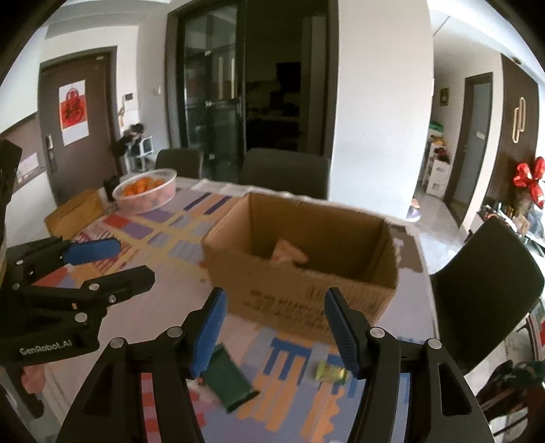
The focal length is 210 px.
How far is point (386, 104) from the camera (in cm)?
94.0
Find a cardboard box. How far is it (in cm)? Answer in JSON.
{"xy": [349, 248], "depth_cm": 33.2}
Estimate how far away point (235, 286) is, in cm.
26.0
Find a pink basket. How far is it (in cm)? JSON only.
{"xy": [144, 202], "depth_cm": 57.3}
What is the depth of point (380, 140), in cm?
108.0
